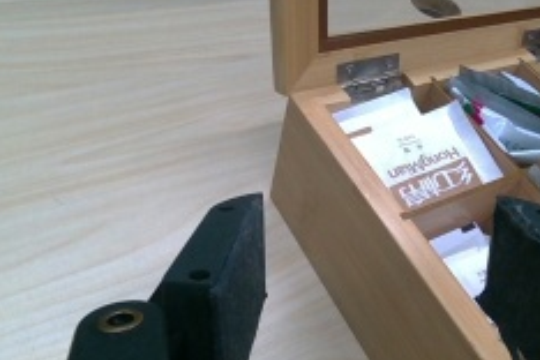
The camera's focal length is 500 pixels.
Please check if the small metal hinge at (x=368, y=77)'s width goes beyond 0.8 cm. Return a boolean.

true

